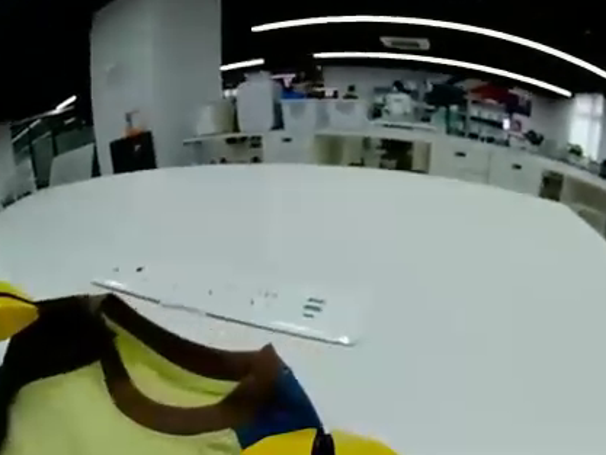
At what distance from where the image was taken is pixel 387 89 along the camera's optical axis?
5.352 m

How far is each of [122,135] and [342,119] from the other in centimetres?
191.5

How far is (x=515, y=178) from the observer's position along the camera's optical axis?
166.2cm

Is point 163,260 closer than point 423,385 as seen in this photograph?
No

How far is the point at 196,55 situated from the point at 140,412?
3.271 m

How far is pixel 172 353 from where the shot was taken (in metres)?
0.165

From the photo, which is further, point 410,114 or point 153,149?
point 410,114

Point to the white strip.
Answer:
(240, 301)

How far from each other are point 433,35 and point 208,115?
4.699m

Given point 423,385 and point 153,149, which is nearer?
point 423,385

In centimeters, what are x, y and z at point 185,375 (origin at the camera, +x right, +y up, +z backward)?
(-7.0, -8.3, -15.5)

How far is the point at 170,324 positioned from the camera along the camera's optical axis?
0.706ft

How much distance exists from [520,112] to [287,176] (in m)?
5.178

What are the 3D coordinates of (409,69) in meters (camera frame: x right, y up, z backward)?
(1.924, 3.109, -5.095)

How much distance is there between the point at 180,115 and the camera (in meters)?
2.584

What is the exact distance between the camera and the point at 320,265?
0.295m

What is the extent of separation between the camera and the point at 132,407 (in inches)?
5.34

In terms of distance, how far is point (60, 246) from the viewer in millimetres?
400
